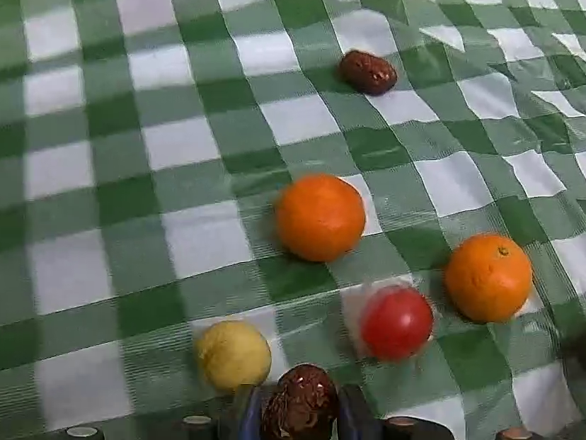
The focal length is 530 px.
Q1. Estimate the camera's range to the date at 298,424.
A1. ~131 millimeters

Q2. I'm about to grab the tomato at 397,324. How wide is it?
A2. ~28 millimeters

